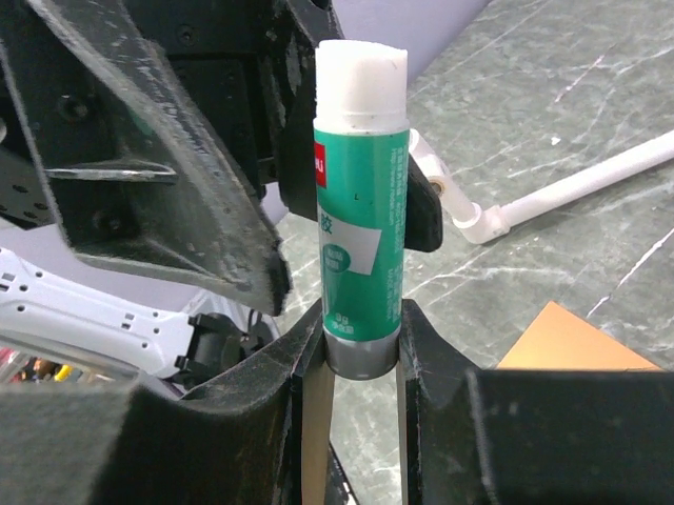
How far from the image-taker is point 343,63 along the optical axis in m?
0.083

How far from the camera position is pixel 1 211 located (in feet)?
0.863

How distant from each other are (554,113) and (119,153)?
21.73 inches

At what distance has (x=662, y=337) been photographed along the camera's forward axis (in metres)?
0.353

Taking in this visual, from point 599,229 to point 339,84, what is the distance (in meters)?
0.437

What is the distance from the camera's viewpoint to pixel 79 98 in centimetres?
12.2

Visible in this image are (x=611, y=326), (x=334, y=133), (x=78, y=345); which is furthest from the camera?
(x=78, y=345)

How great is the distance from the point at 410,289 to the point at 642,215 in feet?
0.867

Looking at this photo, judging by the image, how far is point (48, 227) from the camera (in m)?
0.706

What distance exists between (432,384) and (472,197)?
52.0cm

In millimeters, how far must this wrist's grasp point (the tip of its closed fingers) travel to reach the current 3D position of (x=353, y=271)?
49

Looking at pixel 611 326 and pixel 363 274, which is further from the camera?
pixel 611 326

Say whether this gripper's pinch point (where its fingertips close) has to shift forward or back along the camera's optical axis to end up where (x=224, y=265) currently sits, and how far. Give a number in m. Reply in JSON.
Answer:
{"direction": "back", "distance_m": 0.049}

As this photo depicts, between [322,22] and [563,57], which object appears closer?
[322,22]

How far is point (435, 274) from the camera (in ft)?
1.773

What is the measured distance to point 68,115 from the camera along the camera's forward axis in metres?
0.121

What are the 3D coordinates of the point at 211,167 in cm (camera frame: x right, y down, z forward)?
(-2.4, -1.7, 9.2)

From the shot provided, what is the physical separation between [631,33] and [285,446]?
0.659 metres

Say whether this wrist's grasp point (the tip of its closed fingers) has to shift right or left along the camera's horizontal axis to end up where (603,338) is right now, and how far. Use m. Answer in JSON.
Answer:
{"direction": "right", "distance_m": 0.227}

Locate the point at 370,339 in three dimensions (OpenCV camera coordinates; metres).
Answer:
(0.008, 0.020, 0.108)

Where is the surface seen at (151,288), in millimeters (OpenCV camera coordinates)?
(-317, 63, 825)

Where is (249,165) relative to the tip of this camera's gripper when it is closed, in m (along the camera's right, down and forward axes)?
(-0.040, -0.048, 0.011)

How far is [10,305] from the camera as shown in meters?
0.431

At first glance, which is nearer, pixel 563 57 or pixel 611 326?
pixel 611 326

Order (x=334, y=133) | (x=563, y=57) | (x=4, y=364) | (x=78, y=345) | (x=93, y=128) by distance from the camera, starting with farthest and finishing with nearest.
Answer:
(x=4, y=364)
(x=563, y=57)
(x=78, y=345)
(x=93, y=128)
(x=334, y=133)

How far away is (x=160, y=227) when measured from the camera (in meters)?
0.122

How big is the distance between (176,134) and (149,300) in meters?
0.796
